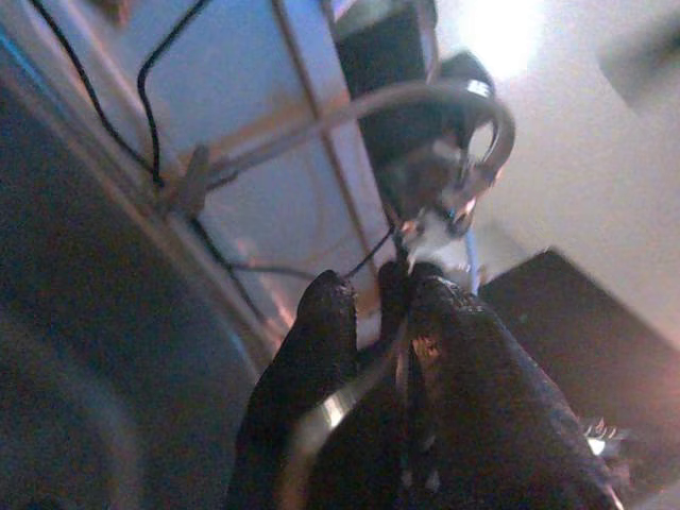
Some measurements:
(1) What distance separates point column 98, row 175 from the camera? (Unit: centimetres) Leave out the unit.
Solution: 35.4
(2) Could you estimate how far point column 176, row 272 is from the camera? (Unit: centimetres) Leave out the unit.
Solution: 43.9
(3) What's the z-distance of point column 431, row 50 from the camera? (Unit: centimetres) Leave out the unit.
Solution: 56.7
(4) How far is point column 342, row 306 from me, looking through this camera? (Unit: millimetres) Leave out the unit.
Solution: 80
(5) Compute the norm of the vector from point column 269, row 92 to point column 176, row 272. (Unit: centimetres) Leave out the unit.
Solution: 20.7
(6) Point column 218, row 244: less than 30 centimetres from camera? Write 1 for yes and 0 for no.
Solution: 0
